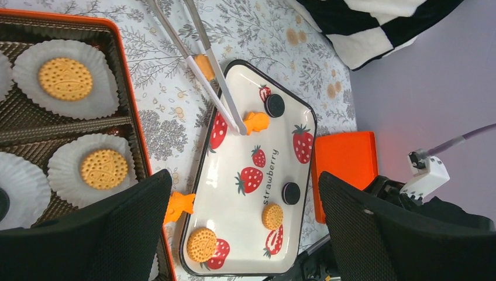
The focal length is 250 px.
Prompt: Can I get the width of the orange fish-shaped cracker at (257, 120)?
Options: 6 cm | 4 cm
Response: 4 cm

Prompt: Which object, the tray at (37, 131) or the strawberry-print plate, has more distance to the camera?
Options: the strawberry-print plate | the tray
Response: the strawberry-print plate

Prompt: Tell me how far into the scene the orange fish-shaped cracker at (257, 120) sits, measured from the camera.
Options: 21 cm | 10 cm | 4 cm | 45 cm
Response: 45 cm

